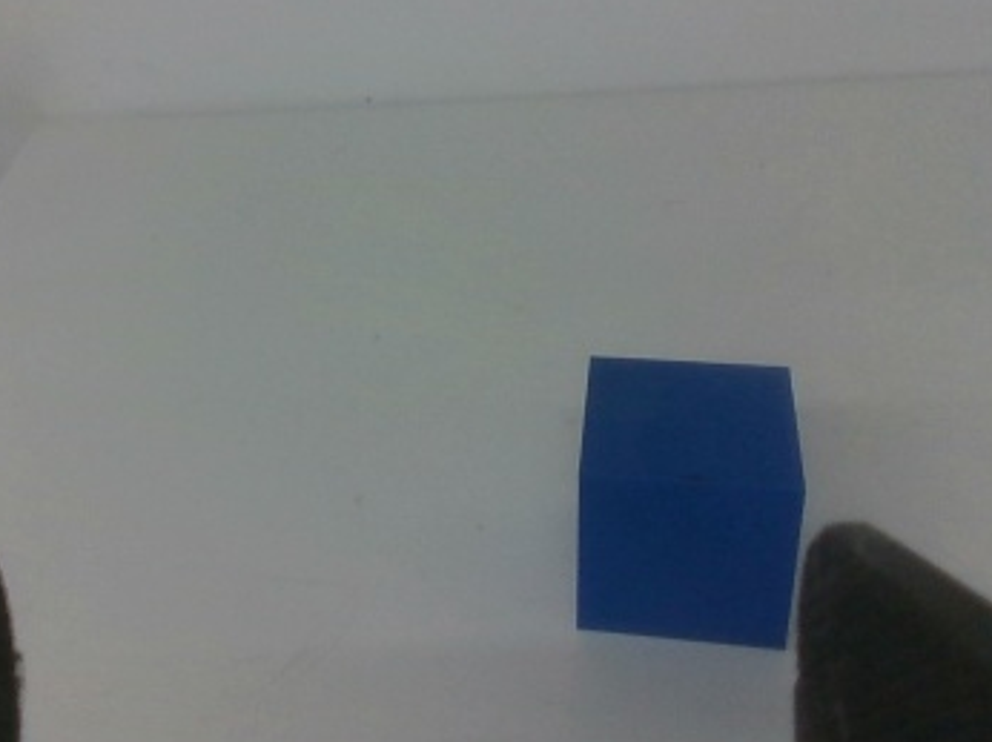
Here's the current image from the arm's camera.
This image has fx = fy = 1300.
is the blue cube near 692,456 thinner than 100 millimeters across
True or false?
True

From this vantage point, how far off is the blue cube near 692,456? [mm] No need to be exact. Reply in plain English.
I'd estimate 306 millimeters.

